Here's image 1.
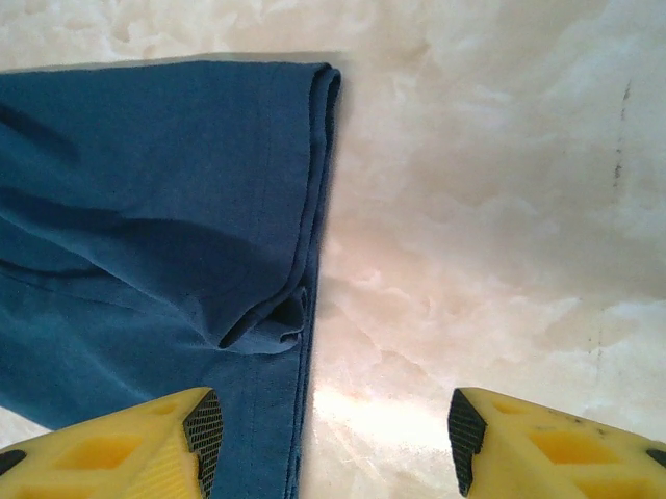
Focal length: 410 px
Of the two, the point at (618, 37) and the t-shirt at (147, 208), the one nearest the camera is the point at (618, 37).
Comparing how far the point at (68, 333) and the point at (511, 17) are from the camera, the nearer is the point at (511, 17).
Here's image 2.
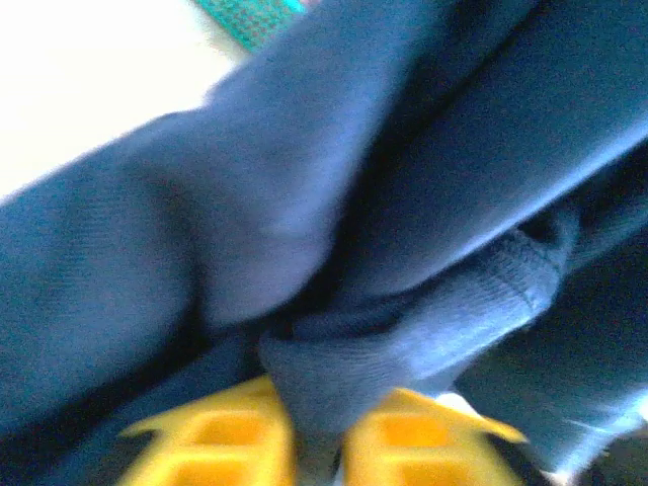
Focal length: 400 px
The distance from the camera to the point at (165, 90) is 40 cm.
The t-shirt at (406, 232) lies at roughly 7 cm from the camera.
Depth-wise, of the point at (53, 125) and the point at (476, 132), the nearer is the point at (476, 132).
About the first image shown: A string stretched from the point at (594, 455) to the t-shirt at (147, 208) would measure 19 cm.
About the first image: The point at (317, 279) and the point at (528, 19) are 12 cm apart.
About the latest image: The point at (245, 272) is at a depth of 7 cm.
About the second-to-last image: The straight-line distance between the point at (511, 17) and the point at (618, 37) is 3 cm.
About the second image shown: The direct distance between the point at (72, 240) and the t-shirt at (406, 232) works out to 6 cm.
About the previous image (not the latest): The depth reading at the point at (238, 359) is 19 cm.
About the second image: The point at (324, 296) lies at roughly 8 cm from the camera.
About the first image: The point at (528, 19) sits 14 cm from the camera.
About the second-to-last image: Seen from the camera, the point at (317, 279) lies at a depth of 17 cm.
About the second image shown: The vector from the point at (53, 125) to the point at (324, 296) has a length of 35 cm.
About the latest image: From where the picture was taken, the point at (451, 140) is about 6 cm away.
